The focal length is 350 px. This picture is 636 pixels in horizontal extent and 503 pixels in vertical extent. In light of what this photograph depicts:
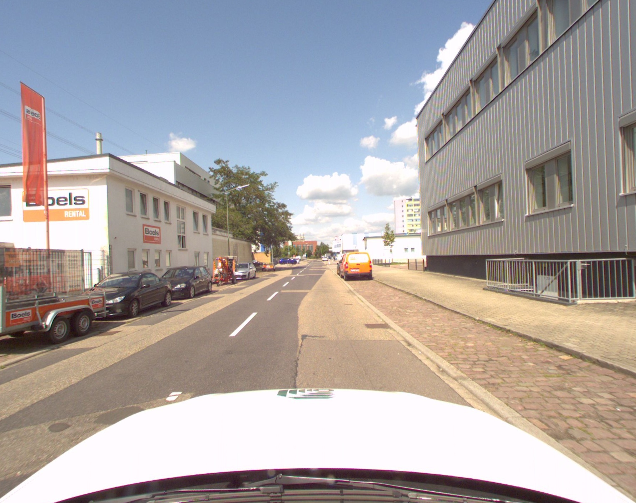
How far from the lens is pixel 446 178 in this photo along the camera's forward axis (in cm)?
1988

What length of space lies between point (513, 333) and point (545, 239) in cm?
616

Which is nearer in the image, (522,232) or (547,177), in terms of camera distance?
(547,177)

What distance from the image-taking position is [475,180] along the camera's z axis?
1622 cm

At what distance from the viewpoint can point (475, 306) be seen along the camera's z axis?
9.63m

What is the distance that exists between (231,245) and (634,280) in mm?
33189

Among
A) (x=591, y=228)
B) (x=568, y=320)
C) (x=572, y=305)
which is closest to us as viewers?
(x=568, y=320)

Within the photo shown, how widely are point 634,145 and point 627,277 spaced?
3.06 meters

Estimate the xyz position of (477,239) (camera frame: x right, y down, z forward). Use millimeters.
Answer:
(7248, -547, 16366)

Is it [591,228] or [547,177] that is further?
[547,177]

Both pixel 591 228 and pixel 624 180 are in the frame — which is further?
pixel 591 228

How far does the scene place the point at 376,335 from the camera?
7.33 meters

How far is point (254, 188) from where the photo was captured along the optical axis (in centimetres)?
4430

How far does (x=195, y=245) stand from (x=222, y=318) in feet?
57.3

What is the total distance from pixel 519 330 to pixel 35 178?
15.7 m

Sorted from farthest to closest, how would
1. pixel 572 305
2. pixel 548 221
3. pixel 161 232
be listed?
pixel 161 232
pixel 548 221
pixel 572 305

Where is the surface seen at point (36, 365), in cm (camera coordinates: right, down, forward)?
(-507, 202, 592)

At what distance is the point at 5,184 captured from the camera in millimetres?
14999

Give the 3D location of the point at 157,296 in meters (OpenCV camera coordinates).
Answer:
(-5.63, 1.54, 11.77)

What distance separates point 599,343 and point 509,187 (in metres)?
9.15

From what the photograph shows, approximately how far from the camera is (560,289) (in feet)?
36.9

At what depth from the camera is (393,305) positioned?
1118cm

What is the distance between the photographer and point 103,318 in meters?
8.65
